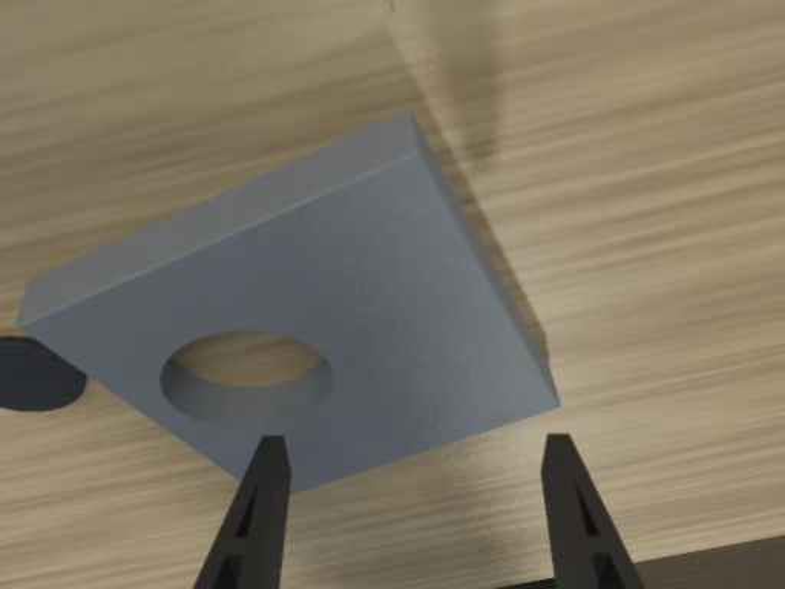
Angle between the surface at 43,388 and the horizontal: 0 degrees
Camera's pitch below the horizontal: 41 degrees
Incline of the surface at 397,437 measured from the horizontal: 0 degrees
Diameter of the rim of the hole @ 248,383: 35 millimeters
